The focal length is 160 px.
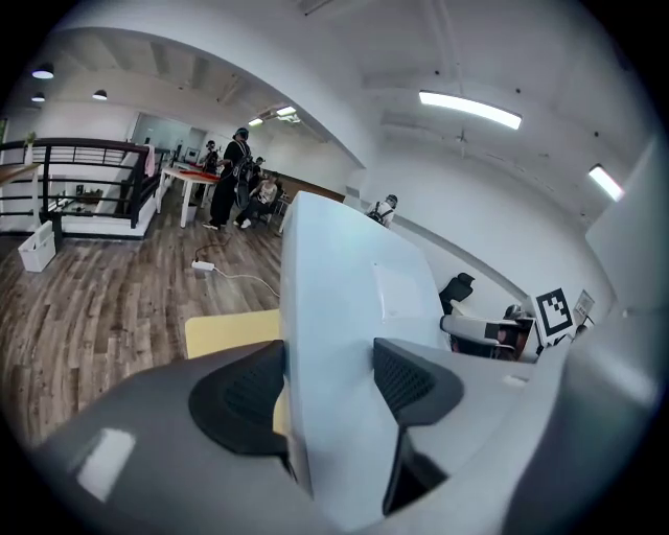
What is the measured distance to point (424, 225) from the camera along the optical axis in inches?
109.54

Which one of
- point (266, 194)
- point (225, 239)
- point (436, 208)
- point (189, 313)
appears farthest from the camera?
point (266, 194)

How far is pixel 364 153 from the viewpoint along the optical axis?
9.742ft

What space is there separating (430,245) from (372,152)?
2440mm

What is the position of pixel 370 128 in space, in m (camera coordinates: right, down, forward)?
(0.823, -2.912, 2.655)

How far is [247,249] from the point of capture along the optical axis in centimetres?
227.3

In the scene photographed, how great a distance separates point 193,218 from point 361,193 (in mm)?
3512

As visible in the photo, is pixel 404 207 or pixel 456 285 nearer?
pixel 456 285

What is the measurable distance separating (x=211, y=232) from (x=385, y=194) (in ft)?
11.337

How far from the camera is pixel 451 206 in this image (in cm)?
245.1

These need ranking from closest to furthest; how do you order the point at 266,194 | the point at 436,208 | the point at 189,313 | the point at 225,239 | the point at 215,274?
1. the point at 189,313
2. the point at 215,274
3. the point at 225,239
4. the point at 436,208
5. the point at 266,194

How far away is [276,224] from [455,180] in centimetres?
441.7

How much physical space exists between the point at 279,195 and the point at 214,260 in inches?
101.98

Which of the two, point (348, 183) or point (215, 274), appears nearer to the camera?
point (215, 274)

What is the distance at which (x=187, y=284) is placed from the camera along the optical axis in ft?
3.740

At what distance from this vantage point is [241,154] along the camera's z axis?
1.942 metres

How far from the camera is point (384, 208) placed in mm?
2377

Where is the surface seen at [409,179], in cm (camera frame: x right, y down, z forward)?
(162.5, -181.2, 286.7)

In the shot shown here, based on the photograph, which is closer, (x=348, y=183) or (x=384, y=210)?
(x=384, y=210)

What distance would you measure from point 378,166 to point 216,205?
11.342ft

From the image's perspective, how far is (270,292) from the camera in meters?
1.667

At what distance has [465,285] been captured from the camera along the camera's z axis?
2.213m

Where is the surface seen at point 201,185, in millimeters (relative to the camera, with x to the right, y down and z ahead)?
(-3466, -2132, 3212)
